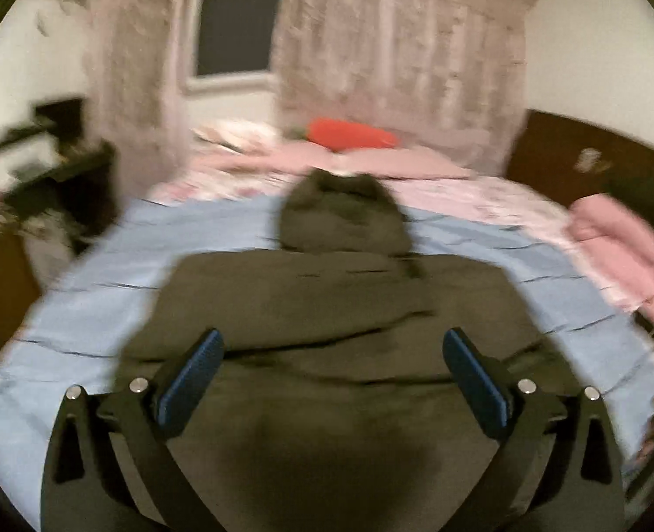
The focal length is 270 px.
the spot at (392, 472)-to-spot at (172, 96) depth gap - 94 cm.
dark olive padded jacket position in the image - (332, 315)
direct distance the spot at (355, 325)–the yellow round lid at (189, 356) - Not in frame.
